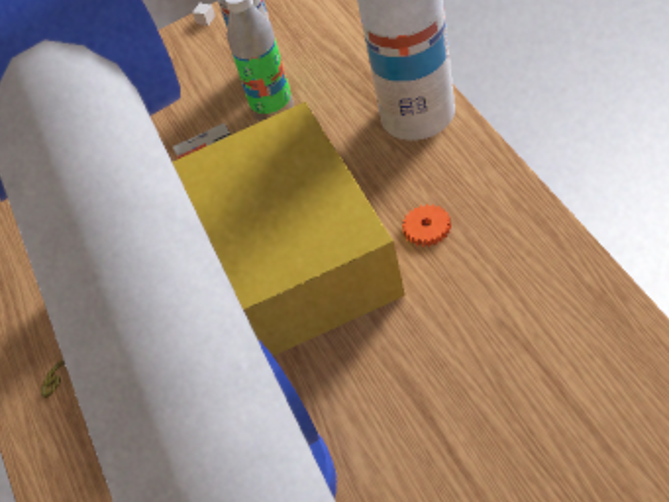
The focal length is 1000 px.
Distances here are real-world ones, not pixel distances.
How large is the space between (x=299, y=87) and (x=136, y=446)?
97.5 cm

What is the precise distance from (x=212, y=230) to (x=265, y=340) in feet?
0.420

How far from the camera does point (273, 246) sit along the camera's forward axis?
100.8 centimetres

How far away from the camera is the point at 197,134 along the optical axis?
1.267 metres

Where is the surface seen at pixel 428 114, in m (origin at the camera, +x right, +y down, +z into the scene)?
(0.105, -0.154, 1.162)

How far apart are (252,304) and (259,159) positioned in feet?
0.631

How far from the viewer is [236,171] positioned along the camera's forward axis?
1082 millimetres

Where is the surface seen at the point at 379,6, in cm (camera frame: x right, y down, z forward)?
(4.4, -24.7, 104.7)

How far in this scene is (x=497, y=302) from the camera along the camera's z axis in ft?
3.376

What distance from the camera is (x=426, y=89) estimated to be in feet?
3.716

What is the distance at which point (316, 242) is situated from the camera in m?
1.001

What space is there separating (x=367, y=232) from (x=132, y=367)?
2.115 ft

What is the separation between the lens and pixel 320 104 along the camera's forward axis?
1.257m

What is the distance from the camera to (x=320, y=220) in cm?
101.7

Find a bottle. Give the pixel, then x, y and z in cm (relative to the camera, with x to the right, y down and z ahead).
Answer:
[256,55], at (-9.2, -22.5, 117.4)

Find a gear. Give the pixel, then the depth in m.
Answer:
(432, 230), 1.089 m
